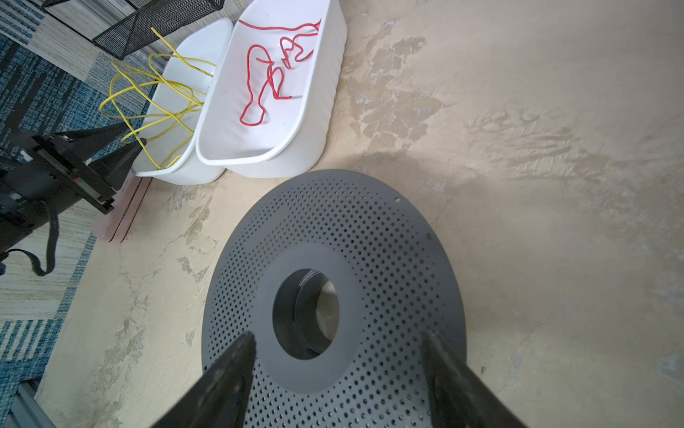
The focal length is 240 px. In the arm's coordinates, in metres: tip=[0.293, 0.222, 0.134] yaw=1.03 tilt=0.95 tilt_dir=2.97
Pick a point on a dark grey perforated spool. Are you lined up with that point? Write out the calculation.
Dark grey perforated spool: pixel (333, 223)
Where the gripper would land if lowered vertically: (377, 338)
Error right in the picture ≈ -0.026 m
Error up in the picture ≈ 0.069 m
Picture right, in the arm's axes = (cos(yaw), sin(yaw)) = (cos(1.03), sin(1.03)) = (0.515, 0.857)
Picture up, in the arm's axes = (-sin(yaw), cos(yaw)) = (-0.857, 0.515)
Move = error right · picture right + error up · picture up = -0.026 · (0.515, 0.857) + 0.069 · (-0.857, 0.515) = (-0.073, 0.013) m
Goal = tip + move = (0.293, 0.222) + (-0.073, 0.013) = (0.220, 0.235) m
Distance to move = √((-0.073)² + 0.013²) = 0.074 m
Lined up (within 0.02 m)? 0.074 ≥ 0.02, so no
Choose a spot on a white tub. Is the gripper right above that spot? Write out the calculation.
White tub: pixel (286, 140)
Where the gripper would land if lowered vertically: (377, 338)
Error right in the picture ≈ -0.075 m
Error up in the picture ≈ 0.153 m
Picture right, in the arm's axes = (cos(yaw), sin(yaw)) = (cos(1.03), sin(1.03)) = (0.515, 0.857)
Picture up, in the arm's axes = (-sin(yaw), cos(yaw)) = (-0.857, 0.515)
Move = error right · picture right + error up · picture up = -0.075 · (0.515, 0.857) + 0.153 · (-0.857, 0.515) = (-0.170, 0.015) m
Goal = tip + move = (0.293, 0.222) + (-0.170, 0.015) = (0.123, 0.237) m
Distance to move = √((-0.170)² + 0.015²) = 0.171 m
Lined up (within 0.02 m)? 0.171 ≥ 0.02, so no
